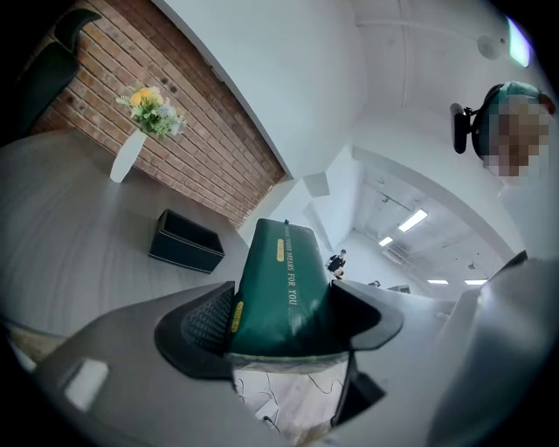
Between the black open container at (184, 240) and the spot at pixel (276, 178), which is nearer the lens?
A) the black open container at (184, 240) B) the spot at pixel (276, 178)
A
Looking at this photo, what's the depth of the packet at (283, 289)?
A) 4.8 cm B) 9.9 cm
B
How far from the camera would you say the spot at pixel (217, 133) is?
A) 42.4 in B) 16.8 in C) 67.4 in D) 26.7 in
D
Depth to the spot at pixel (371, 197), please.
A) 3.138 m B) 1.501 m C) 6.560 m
A
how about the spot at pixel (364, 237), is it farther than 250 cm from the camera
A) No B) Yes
B
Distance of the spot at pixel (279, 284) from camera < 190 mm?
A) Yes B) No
A
